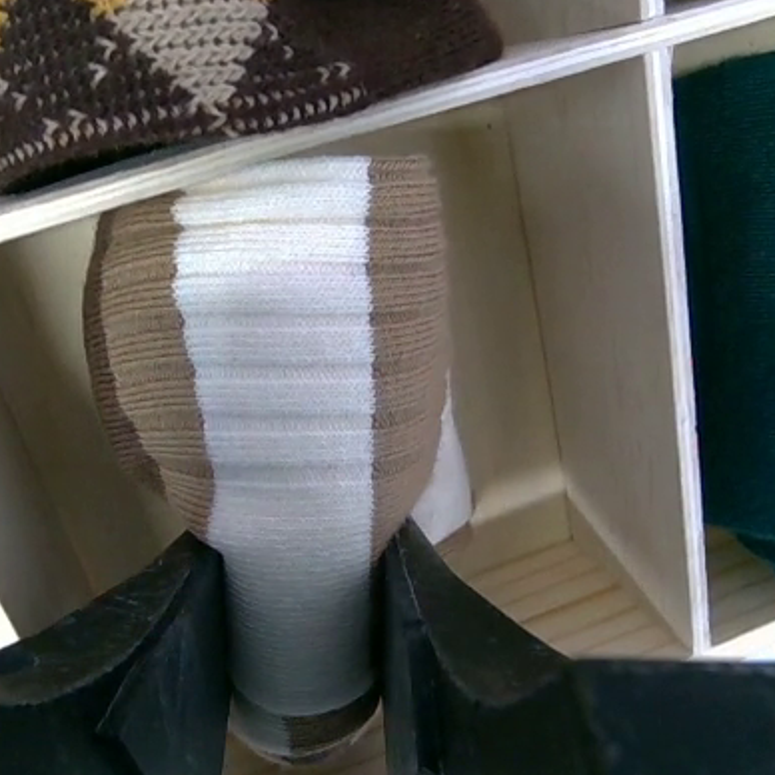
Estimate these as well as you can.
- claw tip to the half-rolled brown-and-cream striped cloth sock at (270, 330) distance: 5.9 centimetres
